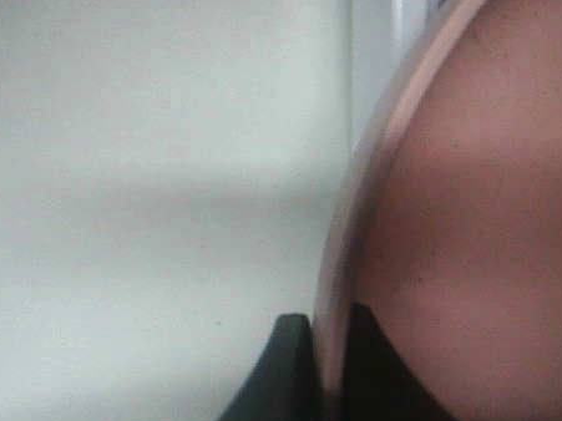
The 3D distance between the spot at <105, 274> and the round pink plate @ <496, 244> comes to 10.9 centimetres.
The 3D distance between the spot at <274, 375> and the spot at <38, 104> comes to 11.7 centimetres.
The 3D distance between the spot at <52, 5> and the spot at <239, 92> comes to 5.5 centimetres.
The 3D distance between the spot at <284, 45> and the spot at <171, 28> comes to 3.3 centimetres.
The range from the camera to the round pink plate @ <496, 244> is 14.1 centimetres.
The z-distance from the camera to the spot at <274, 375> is 9.3 centimetres.
